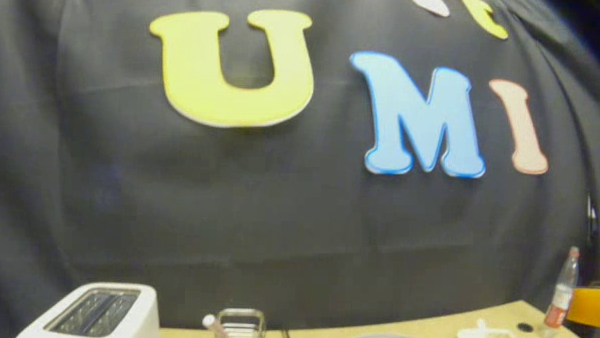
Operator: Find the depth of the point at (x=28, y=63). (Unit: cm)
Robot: Roughly 52.6 cm.
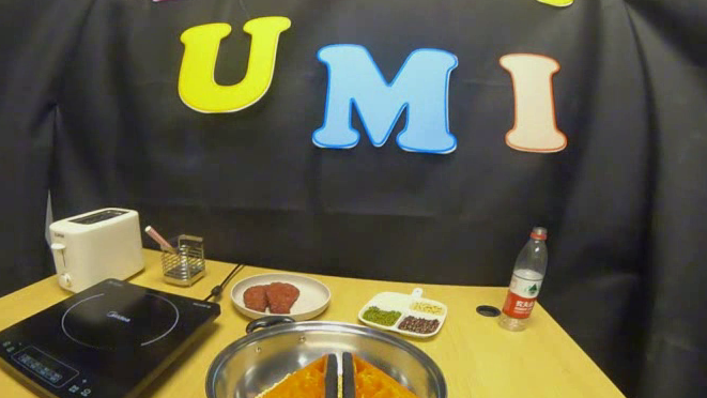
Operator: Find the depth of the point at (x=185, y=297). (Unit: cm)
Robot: Roughly 52.7 cm.
